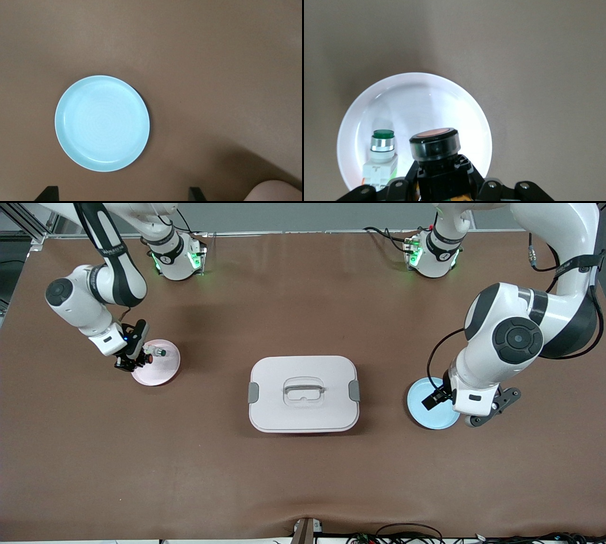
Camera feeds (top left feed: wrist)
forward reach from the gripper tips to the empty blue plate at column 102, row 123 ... 10.7 inches
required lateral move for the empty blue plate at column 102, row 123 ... left
